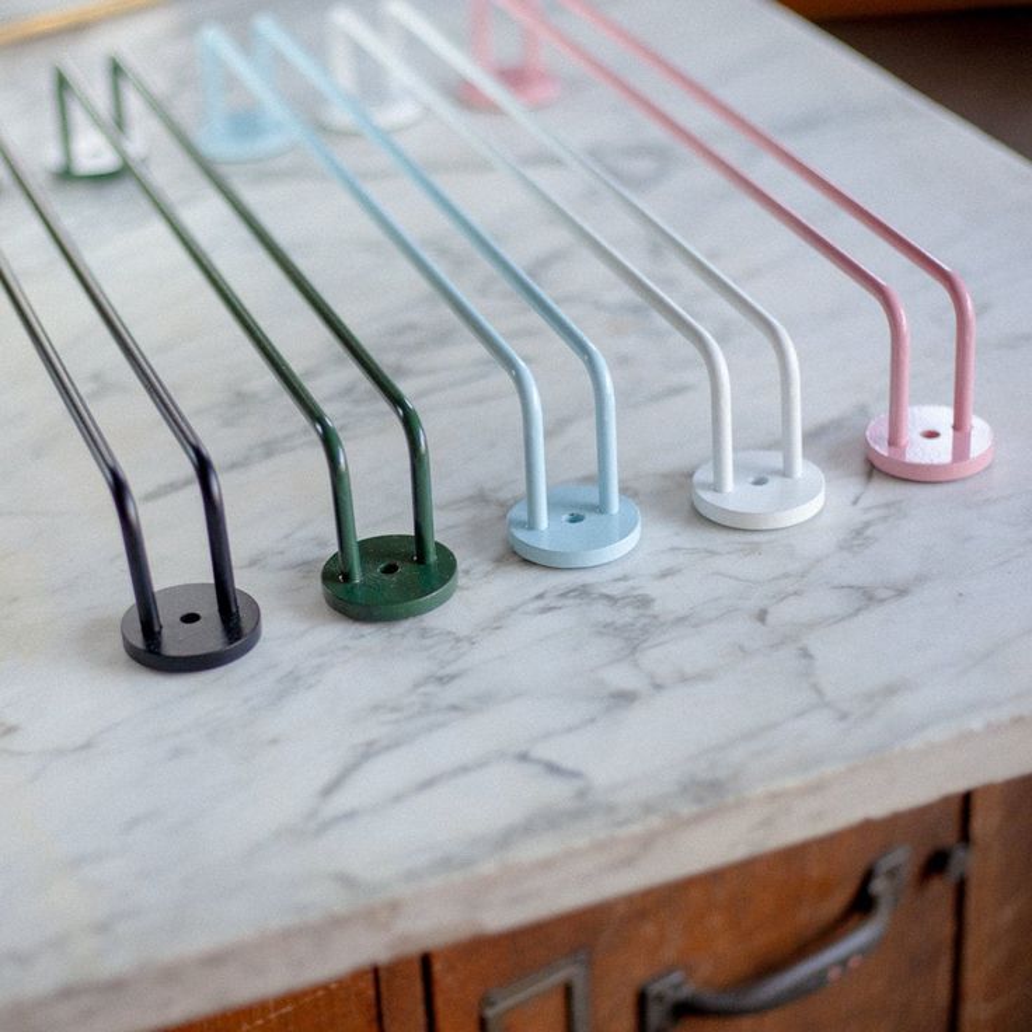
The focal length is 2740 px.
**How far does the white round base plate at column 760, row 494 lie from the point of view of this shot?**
105.3 centimeters

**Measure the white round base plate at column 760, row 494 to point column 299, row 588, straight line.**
18.1 centimeters

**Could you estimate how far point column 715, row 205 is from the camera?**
131.0 centimeters

